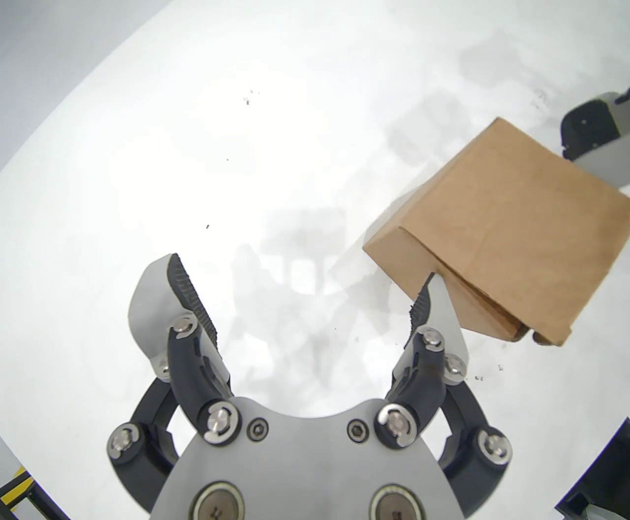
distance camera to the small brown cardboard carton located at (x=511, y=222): 103 mm
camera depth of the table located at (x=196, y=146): 191 mm
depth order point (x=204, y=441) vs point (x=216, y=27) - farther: Point (x=216, y=27)
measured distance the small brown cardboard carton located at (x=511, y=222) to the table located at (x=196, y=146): 219 mm
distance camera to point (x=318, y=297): 185 mm
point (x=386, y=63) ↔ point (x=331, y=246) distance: 170 mm
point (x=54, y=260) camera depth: 183 mm
